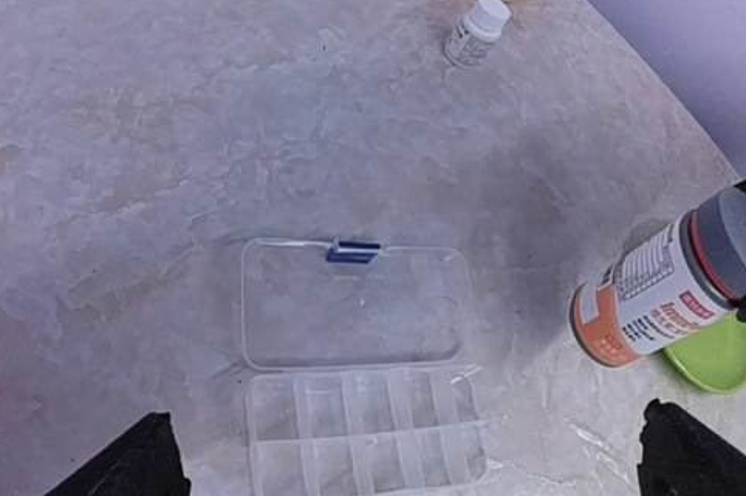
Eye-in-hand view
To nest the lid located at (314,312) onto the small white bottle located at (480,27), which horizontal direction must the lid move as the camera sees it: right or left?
right
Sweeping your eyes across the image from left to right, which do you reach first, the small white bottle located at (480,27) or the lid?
the lid
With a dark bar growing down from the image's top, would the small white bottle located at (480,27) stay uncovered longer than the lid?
no
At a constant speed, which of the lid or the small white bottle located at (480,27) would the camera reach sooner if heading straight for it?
the lid
